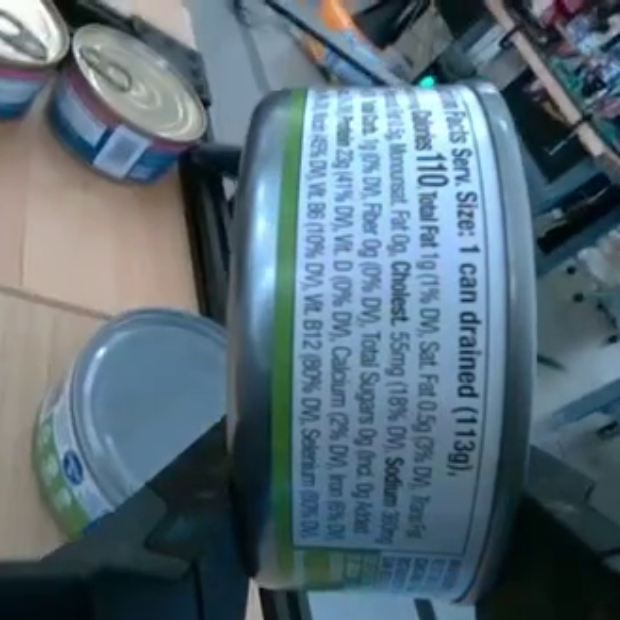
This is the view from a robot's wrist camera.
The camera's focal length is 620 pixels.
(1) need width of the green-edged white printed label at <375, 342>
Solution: About 2.4cm.
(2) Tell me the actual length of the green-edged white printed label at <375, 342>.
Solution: My estimate is 6.8cm.
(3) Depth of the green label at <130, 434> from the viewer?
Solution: Maybe 17.1cm.
